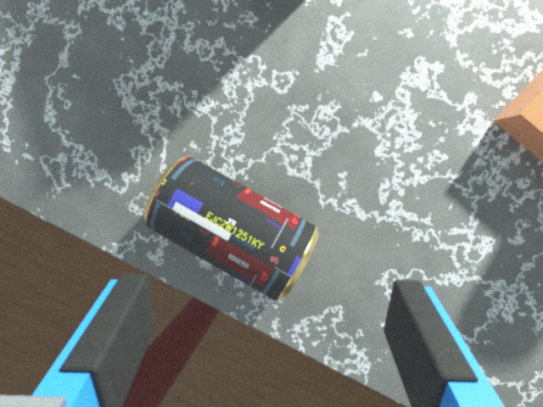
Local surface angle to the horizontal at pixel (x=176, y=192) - 19°
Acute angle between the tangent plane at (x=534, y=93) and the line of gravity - 1°
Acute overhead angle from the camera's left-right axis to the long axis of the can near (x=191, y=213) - 28°
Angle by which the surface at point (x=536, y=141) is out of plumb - 0°
